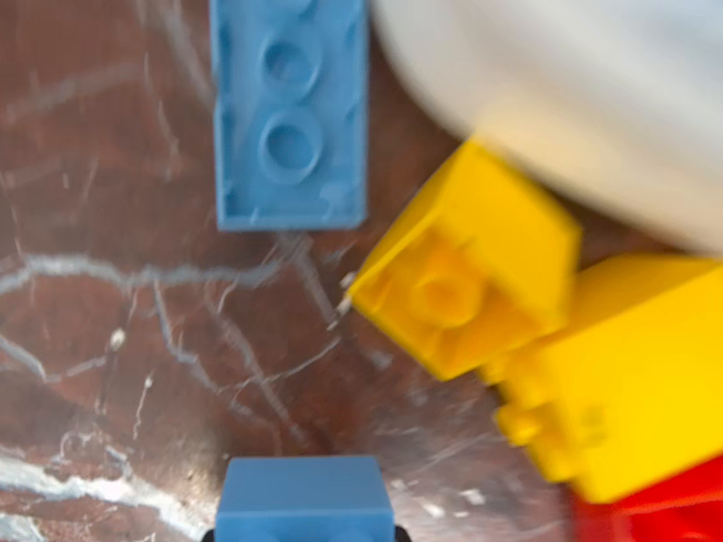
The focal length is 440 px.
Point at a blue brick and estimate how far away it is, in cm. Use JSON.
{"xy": [289, 31], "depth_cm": 9.2}
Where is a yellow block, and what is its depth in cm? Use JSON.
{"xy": [462, 281], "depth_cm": 8.6}
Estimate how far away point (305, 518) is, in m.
0.075
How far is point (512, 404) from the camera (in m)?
0.105
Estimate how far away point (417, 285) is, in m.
0.091
